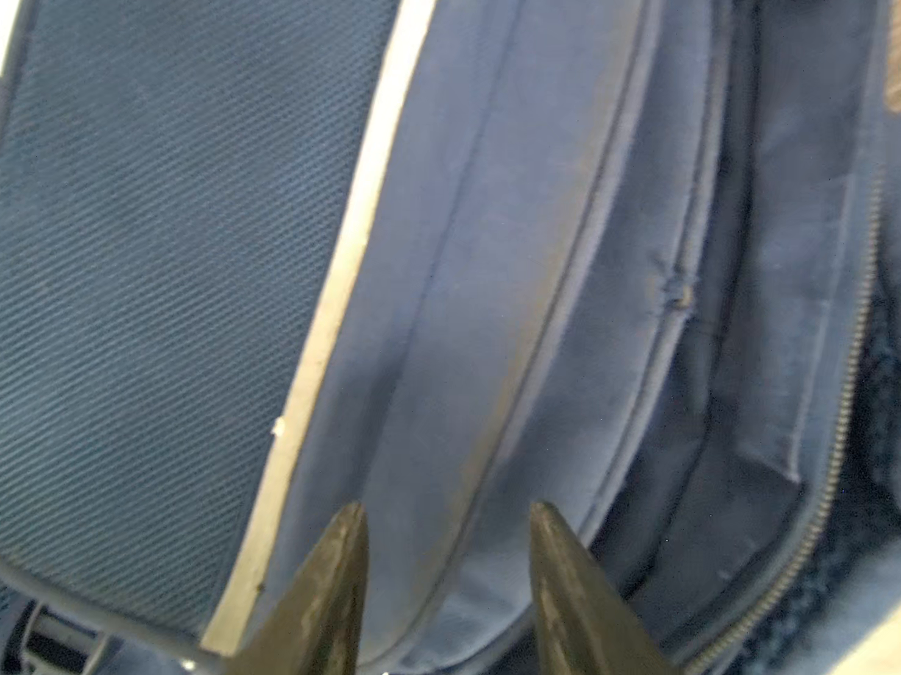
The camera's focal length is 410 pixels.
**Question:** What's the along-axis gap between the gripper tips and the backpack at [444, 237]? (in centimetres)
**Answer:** 3.4

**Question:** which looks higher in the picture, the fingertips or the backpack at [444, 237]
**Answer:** the backpack at [444, 237]

